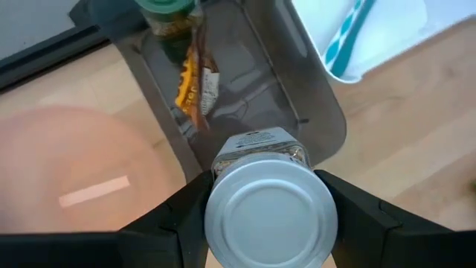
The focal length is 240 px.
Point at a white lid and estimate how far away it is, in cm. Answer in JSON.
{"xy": [271, 213], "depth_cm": 7.4}
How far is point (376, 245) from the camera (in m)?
0.062
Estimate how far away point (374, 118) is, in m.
0.282
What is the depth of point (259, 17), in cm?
26.2
